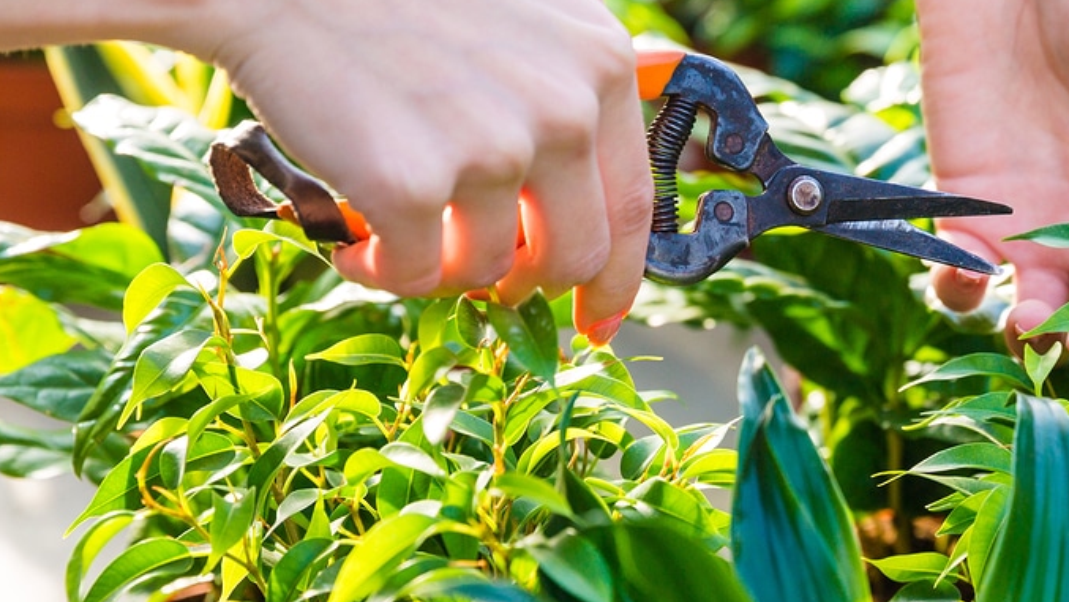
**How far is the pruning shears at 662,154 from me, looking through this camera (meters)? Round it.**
0.67 meters

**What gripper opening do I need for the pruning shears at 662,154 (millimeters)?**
56 millimeters

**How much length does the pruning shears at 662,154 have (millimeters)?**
195 millimeters

